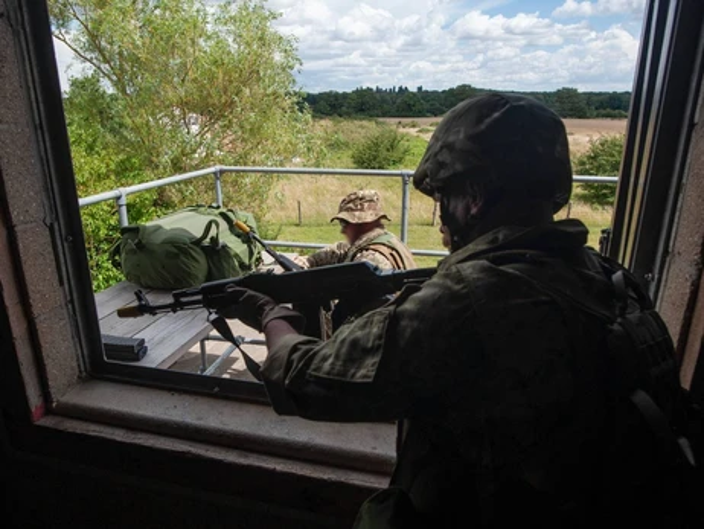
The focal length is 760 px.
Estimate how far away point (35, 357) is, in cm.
190.1
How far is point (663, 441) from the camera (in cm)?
113.6
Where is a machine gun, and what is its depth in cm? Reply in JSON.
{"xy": [291, 287], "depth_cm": 168.3}
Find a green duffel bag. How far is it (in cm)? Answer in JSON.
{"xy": [186, 249], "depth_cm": 308.3}
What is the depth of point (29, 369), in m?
1.90
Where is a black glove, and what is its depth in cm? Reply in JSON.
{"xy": [258, 310], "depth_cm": 158.1}
